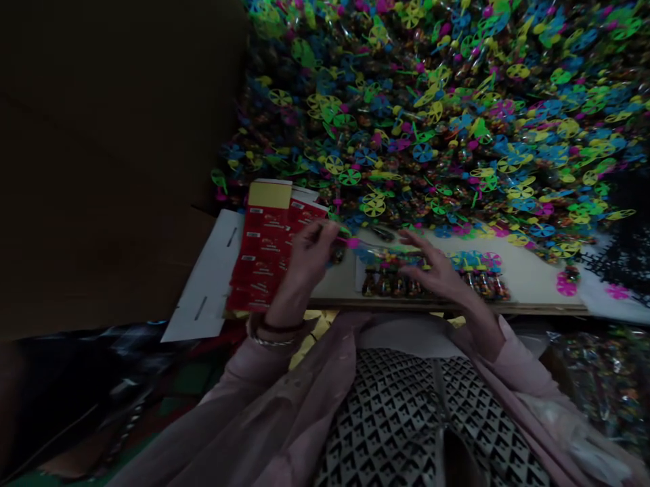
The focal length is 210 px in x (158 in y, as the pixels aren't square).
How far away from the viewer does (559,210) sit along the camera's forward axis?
0.393 m

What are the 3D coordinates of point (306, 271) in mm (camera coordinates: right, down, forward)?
(-21, 47, 286)

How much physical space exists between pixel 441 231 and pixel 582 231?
33.5 centimetres

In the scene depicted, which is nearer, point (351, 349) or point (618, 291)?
point (351, 349)

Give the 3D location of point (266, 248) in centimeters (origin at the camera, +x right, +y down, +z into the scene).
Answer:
(-11.1, 1.2, 47.5)

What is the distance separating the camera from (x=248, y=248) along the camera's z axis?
0.489 meters

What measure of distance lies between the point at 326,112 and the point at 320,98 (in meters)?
0.043

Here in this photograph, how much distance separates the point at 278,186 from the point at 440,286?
15.04 inches

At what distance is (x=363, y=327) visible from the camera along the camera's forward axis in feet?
1.295

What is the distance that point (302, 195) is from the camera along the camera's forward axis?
45.6 centimetres

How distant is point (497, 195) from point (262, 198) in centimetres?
49.0

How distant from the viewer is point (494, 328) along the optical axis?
25.2cm

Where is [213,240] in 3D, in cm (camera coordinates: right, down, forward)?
(-20.5, -0.7, 47.6)

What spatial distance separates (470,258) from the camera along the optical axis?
389 millimetres

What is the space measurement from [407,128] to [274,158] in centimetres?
26.7

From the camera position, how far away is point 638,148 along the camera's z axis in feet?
1.140

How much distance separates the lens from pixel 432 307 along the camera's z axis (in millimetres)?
396

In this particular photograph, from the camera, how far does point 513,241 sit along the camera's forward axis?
403 mm

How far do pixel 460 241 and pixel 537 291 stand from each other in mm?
220
